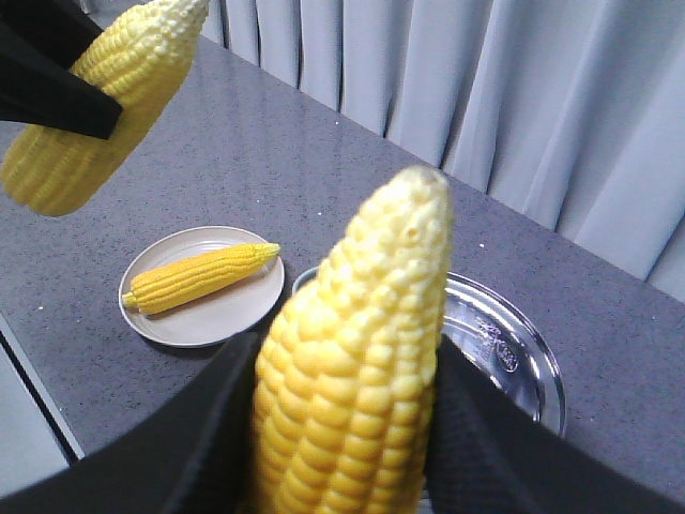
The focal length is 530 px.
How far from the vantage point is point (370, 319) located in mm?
95

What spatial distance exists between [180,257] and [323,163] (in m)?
0.298

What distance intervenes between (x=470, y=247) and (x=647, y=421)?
0.288 m

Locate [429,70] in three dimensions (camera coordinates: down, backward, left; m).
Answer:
(-0.254, -0.796, -0.129)

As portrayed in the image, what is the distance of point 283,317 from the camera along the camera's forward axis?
10.6cm

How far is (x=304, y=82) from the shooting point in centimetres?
105.3

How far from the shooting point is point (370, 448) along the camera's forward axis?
0.309 ft

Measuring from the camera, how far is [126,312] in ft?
1.992

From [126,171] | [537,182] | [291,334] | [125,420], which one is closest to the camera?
[291,334]

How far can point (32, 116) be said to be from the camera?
9.97 inches

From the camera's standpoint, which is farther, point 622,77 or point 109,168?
point 622,77

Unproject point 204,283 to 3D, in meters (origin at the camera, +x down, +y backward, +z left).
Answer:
(0.052, -0.622, 0.163)

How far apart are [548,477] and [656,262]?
27.82 inches

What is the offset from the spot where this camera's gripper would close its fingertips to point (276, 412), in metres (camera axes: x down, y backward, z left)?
(0.002, 0.022, 0.012)

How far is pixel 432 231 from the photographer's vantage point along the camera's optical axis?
0.099 metres

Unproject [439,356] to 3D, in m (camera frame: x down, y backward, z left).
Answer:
(0.023, -0.104, -0.019)

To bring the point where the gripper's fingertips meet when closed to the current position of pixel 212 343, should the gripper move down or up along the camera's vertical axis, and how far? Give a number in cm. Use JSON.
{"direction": "down", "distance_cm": 8.5}

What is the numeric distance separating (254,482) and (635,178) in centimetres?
65.8

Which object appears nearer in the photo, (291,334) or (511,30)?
(291,334)

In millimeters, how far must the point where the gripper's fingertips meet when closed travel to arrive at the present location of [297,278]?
559

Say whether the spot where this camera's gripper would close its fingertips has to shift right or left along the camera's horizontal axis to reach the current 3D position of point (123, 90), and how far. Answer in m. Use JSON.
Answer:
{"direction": "left", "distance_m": 0.108}

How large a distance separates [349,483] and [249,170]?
79.3cm

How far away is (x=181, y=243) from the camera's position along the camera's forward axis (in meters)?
0.702

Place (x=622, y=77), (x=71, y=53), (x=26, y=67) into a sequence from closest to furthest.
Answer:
(x=26, y=67), (x=71, y=53), (x=622, y=77)

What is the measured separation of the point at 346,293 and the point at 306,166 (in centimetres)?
78.2

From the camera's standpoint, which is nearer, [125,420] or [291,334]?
[291,334]

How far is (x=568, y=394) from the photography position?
0.561 m
